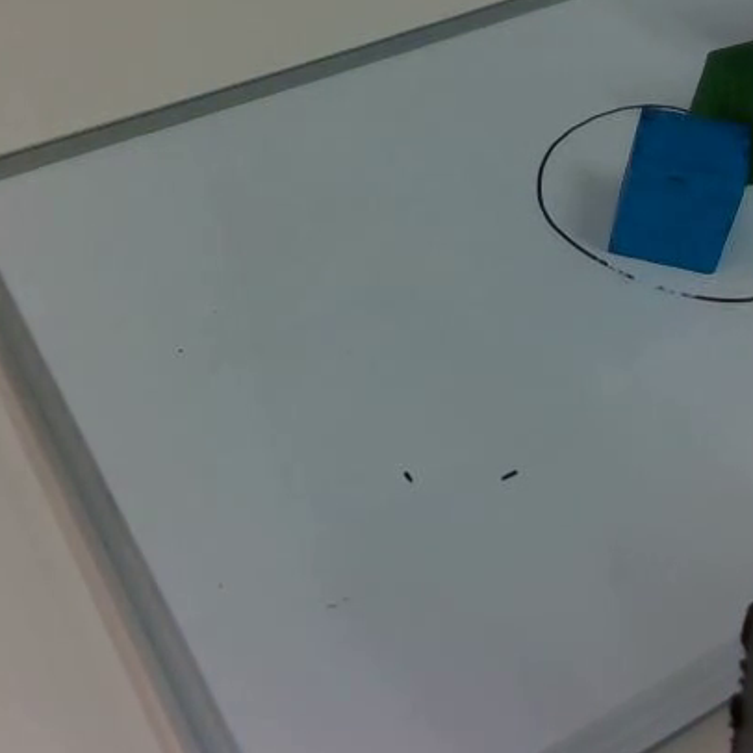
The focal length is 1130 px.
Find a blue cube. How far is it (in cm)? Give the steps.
Location: (685, 178)
Opposite edges: (667, 263), (698, 118)
Span in the image = sqrt((698 - 667)^2 + (263 - 118)^2) = 148 px
Real span: about 6.6 cm
Distance = focal length * real span / span in the image = 1130 * 6.6 / 148 = 50.4 cm
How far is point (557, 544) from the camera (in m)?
0.435
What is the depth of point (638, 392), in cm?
48.5
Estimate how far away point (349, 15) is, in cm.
66.3
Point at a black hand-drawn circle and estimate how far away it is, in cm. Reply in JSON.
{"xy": [590, 253], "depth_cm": 53.9}
